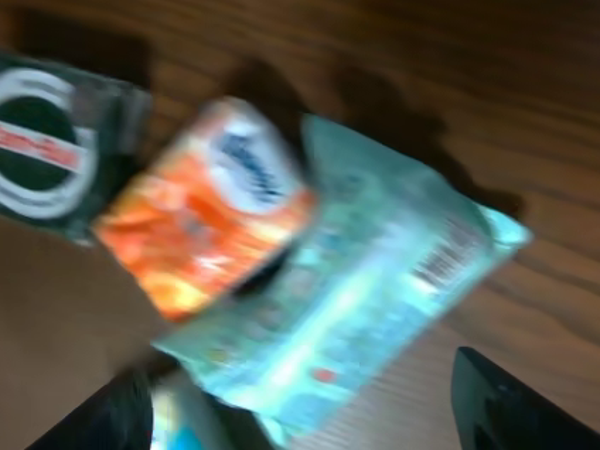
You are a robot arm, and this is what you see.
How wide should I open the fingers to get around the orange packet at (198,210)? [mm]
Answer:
73
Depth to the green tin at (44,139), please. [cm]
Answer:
17.0
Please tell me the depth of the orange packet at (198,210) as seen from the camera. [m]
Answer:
0.159
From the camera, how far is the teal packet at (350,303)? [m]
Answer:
0.147
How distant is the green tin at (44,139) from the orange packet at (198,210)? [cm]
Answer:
6.6
